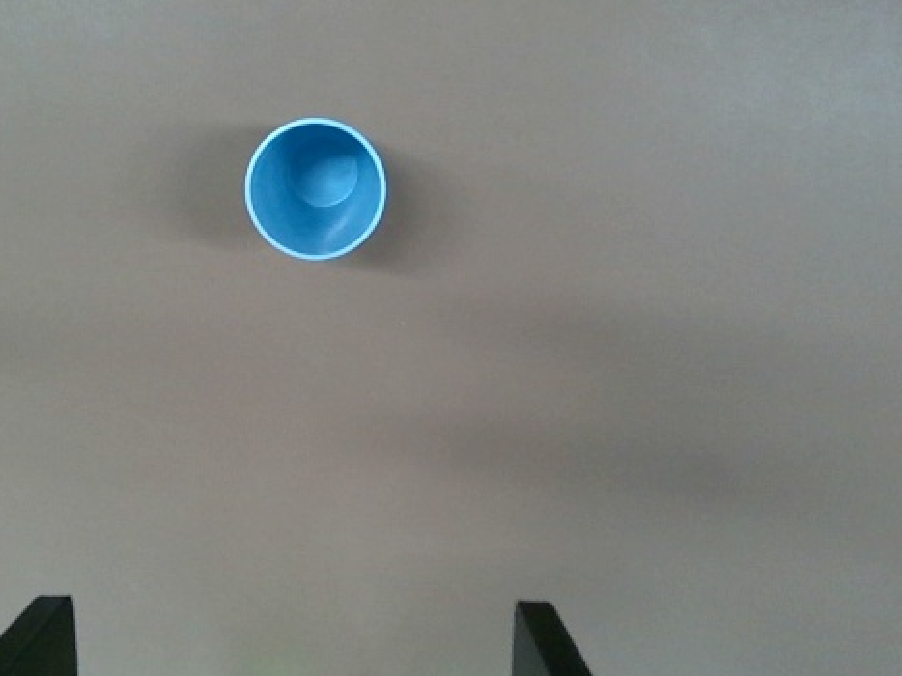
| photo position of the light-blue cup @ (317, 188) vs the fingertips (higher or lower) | higher |
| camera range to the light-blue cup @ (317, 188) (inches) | 20 |
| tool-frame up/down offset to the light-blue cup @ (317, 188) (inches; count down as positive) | -5 |
